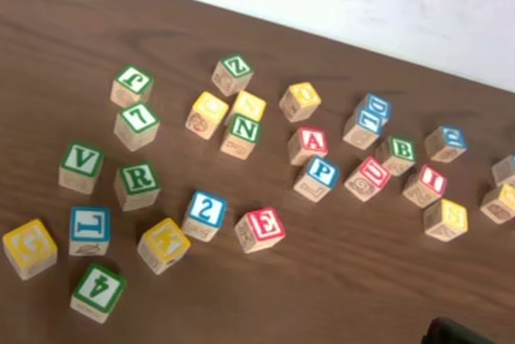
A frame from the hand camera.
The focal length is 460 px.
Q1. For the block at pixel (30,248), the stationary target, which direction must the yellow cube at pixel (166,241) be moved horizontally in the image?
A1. left

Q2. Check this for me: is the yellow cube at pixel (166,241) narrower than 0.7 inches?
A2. no

